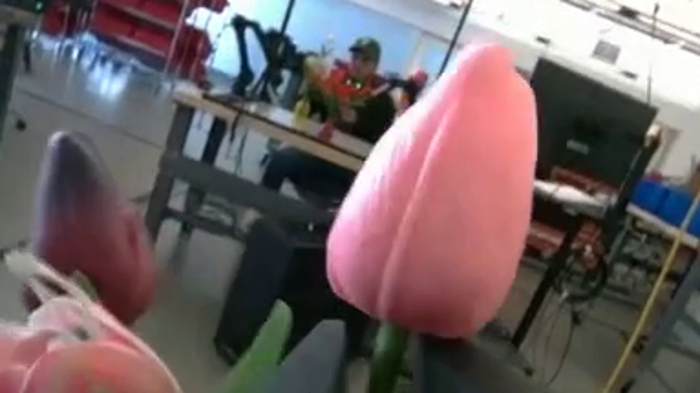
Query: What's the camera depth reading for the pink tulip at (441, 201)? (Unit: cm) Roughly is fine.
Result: 9 cm
